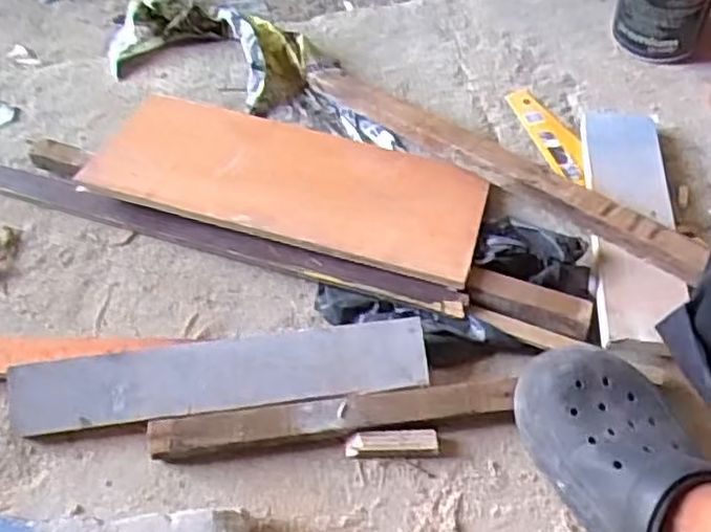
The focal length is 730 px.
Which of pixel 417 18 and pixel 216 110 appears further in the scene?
pixel 417 18

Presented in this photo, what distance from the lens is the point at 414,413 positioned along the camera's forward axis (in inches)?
24.72

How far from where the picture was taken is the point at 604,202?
0.72 m

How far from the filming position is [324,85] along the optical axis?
850 mm

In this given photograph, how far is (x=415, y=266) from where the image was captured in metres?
0.69

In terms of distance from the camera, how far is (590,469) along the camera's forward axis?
561mm

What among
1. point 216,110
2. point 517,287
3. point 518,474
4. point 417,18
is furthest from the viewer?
point 417,18

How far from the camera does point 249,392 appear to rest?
640 millimetres

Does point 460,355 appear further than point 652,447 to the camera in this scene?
Yes

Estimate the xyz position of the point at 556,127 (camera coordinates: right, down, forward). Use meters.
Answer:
(0.235, -0.163, 0.860)

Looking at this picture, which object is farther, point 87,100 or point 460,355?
point 87,100

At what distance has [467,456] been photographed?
63.5 cm

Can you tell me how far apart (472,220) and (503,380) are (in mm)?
173

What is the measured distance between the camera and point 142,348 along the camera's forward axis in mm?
648

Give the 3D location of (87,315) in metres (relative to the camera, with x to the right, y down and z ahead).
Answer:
(-0.256, 0.048, 0.703)

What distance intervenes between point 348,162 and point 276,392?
276mm

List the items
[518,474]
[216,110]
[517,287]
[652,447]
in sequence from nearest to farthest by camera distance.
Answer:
[652,447], [518,474], [517,287], [216,110]

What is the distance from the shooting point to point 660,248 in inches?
27.14

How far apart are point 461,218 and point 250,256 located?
0.21 m

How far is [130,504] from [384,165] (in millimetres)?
418

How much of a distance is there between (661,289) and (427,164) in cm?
26.7

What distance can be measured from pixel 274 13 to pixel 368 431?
0.64 meters

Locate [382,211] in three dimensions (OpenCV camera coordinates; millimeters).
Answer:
(27, -55, 739)
